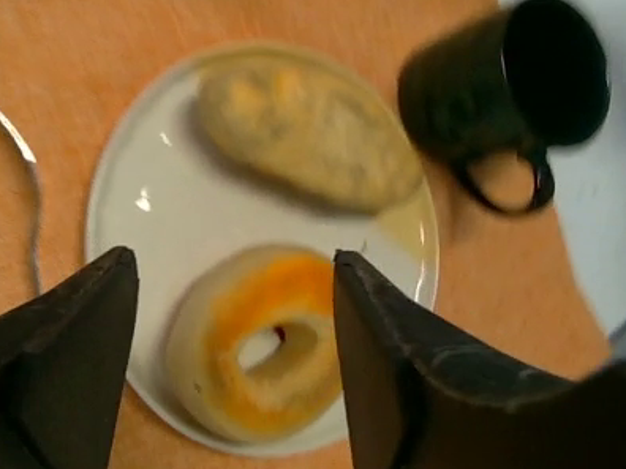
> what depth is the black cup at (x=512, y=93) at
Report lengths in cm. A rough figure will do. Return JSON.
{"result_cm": 32}
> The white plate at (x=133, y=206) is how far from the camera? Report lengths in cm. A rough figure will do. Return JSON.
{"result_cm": 28}
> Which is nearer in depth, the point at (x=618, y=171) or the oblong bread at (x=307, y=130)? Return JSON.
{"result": "oblong bread at (x=307, y=130)"}
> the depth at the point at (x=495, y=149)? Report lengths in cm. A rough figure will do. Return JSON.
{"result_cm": 36}
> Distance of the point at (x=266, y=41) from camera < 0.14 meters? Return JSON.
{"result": false}
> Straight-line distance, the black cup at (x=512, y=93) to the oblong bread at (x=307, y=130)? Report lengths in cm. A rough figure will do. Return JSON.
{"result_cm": 11}
